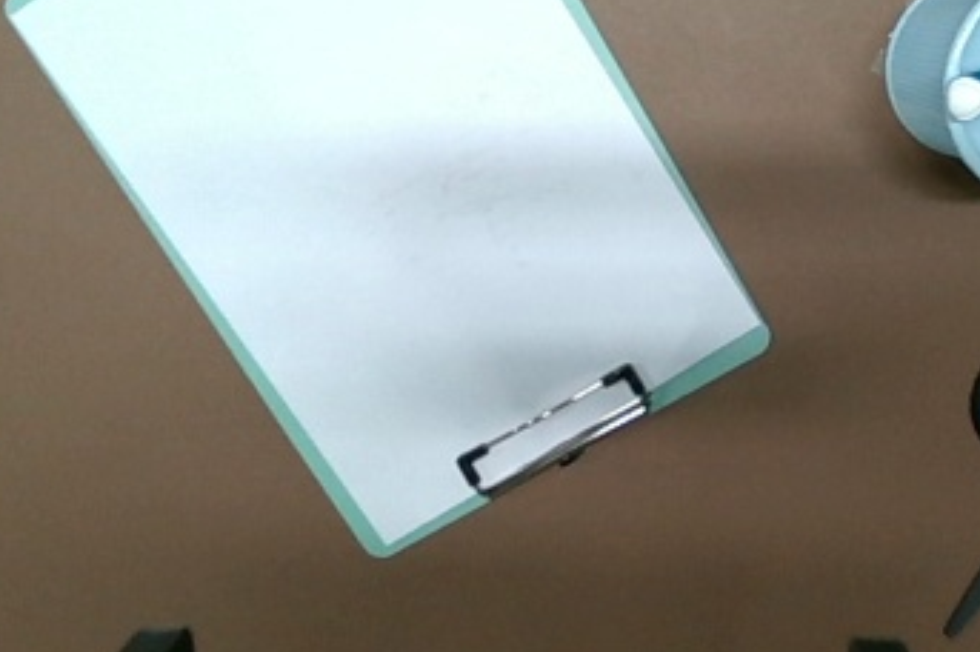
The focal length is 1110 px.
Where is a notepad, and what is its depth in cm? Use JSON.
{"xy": [332, 64], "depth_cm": 48.9}
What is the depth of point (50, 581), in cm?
54.6
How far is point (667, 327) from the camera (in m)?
0.512
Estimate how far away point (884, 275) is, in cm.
50.8
